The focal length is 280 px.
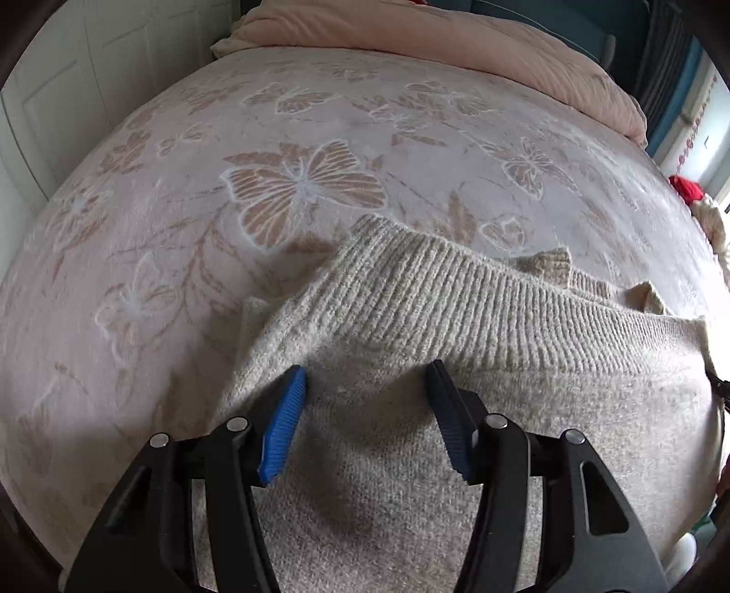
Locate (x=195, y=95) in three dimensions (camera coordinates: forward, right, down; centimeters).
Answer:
(30.9, -27.6, -33.2)

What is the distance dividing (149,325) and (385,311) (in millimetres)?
137

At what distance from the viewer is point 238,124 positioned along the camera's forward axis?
0.820 feet

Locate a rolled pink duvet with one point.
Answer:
(456, 36)

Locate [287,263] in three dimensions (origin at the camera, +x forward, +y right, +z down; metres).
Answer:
(0.163, -0.046, -0.021)

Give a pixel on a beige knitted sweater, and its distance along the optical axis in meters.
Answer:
(502,309), 0.132 meters

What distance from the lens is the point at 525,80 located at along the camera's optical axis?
57.0 centimetres

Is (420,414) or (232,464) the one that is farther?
(420,414)

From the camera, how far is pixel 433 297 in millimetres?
129

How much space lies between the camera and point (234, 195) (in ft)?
0.620

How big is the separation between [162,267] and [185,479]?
0.144 m

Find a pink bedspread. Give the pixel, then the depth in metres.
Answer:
(297, 182), 0.202 metres

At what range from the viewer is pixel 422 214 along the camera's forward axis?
0.196m

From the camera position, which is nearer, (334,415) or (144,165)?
(334,415)

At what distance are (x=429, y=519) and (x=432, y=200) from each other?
0.670 ft

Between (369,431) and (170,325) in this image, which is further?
(170,325)

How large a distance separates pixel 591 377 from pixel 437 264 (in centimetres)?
10.8

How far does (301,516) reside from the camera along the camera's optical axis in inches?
3.36

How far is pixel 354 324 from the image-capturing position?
4.79 inches

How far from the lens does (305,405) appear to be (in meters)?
0.111
